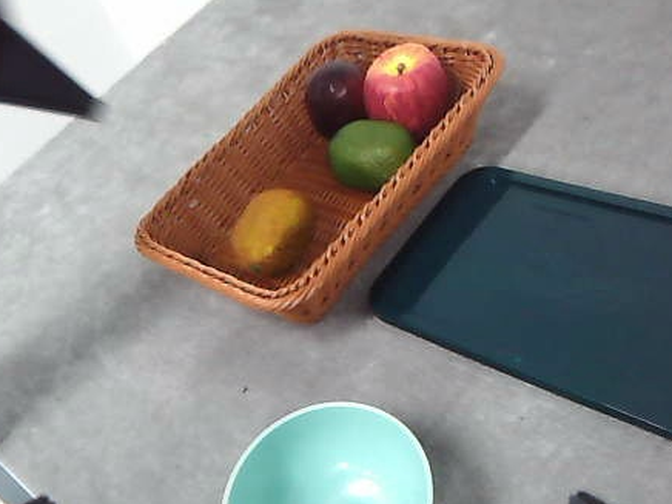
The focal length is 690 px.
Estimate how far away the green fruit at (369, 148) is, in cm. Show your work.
Real size: about 6.1 cm
Endpoints: (339, 180), (395, 123)
Size in the image = sqrt((395 - 339)^2 + (180 - 123)^2) = 80 px
Depth = focal length * real size / size in the image = 690 * 6.1 / 80 = 52.6 cm
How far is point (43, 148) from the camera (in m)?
0.829
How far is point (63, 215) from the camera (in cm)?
72.9
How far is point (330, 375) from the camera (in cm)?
49.5
